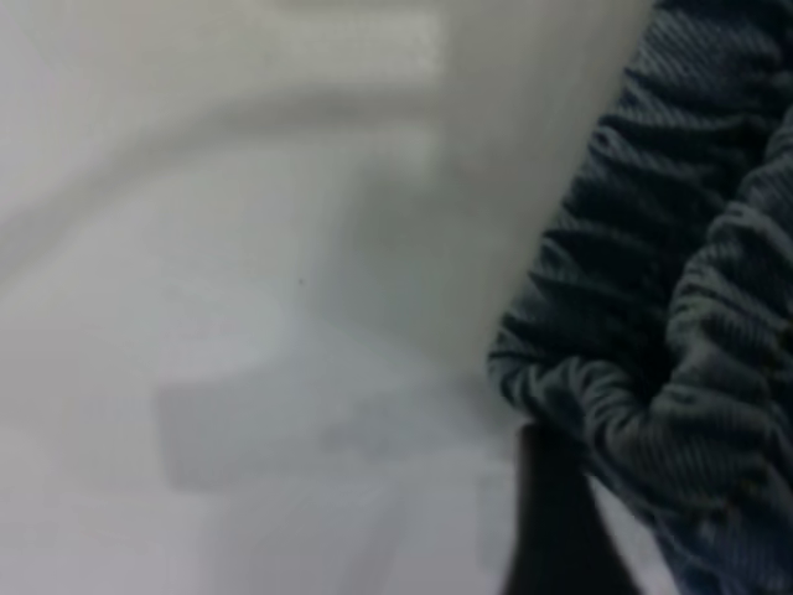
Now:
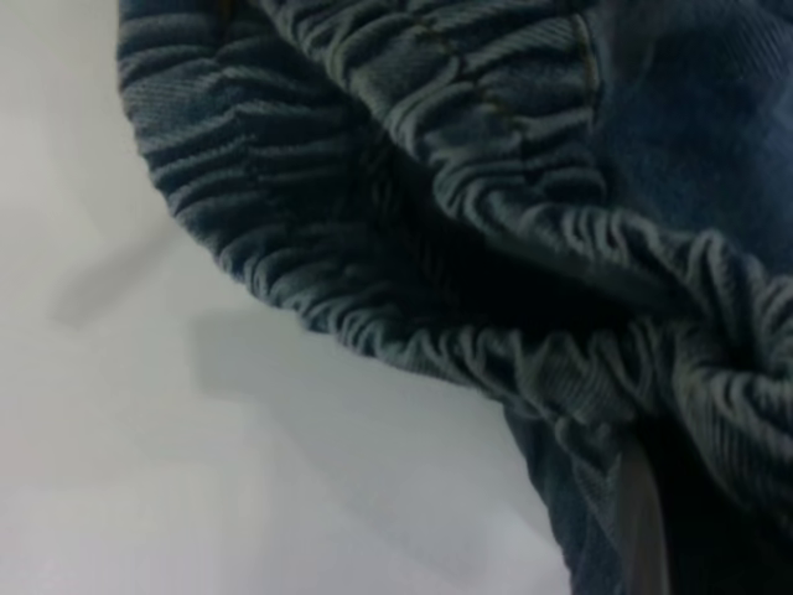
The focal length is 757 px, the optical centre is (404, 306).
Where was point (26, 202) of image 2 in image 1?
out of view
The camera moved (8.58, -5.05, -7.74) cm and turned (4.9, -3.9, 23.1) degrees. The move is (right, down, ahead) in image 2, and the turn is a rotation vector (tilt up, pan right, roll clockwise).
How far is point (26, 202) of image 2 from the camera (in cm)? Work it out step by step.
Same point in image 1: out of view, so can't triangulate
Depth ~ 26.5 cm
